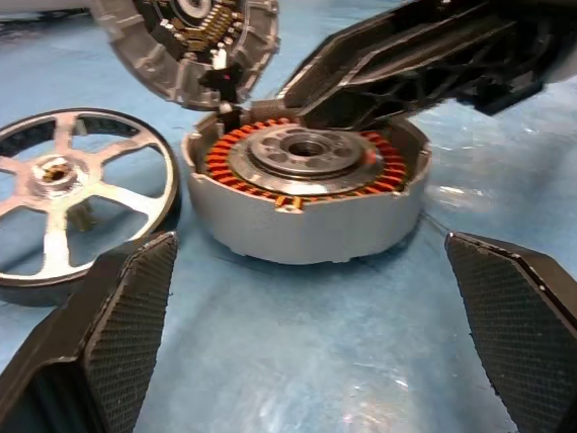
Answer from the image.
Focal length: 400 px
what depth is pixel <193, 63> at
16 cm
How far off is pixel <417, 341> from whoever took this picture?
12 cm
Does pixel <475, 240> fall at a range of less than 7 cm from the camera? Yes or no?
No
